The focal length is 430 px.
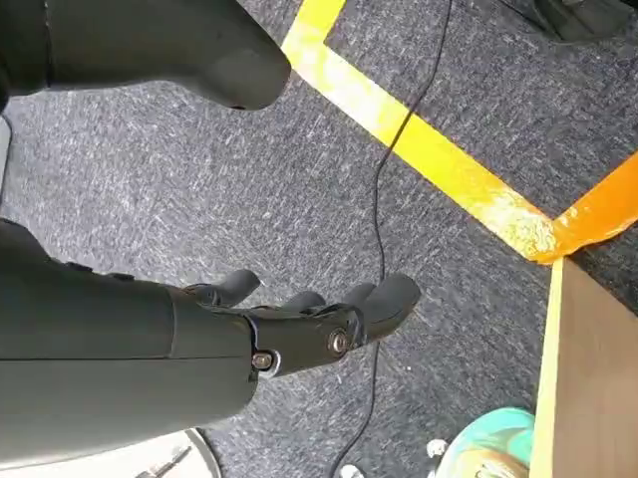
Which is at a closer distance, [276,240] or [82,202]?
[276,240]

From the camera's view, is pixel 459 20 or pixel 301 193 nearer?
pixel 459 20

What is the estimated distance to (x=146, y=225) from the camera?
3.088 feet

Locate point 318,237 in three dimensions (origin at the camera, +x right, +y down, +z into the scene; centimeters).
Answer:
(-0.2, -0.3, 73.3)

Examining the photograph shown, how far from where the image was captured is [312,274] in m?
0.761

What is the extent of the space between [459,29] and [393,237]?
0.965 feet

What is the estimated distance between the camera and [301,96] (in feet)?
2.206

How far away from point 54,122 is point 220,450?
889 millimetres

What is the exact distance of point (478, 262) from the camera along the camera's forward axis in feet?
2.025

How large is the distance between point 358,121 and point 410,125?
0.079m

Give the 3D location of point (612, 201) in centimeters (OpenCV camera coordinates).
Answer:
(34.4, -4.4, 51.8)

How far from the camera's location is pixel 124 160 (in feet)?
2.999

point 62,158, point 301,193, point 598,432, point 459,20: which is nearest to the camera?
point 598,432

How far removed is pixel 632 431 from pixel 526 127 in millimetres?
356

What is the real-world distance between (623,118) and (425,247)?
0.281m

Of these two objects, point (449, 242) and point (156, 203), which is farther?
point (156, 203)

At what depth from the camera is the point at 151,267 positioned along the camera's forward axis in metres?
0.972

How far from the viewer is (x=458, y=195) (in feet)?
1.982

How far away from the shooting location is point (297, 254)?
0.765 metres

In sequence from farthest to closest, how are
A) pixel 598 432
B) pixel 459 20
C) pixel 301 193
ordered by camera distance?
pixel 301 193
pixel 459 20
pixel 598 432

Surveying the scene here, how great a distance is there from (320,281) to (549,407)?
0.498m

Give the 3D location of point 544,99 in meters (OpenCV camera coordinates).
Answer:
(0.267, -0.166, 0.521)

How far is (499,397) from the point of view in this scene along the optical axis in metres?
0.658
